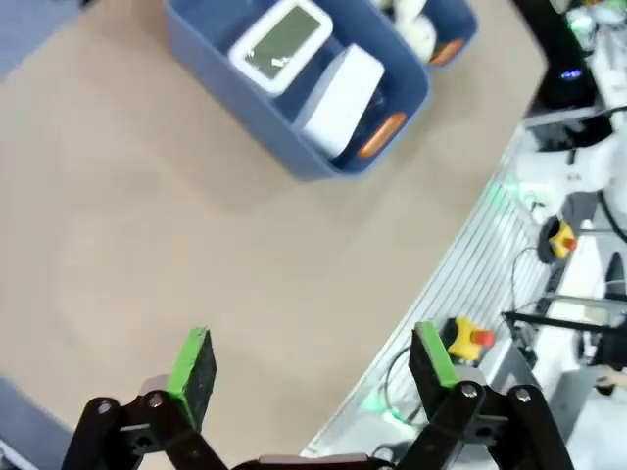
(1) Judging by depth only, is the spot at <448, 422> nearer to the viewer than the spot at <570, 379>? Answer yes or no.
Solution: Yes.
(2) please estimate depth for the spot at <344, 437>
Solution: Approx. 61.3 cm.
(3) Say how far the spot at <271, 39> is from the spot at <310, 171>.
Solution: Approx. 15.2 cm.
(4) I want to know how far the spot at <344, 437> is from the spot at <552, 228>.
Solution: Approx. 86.6 cm.
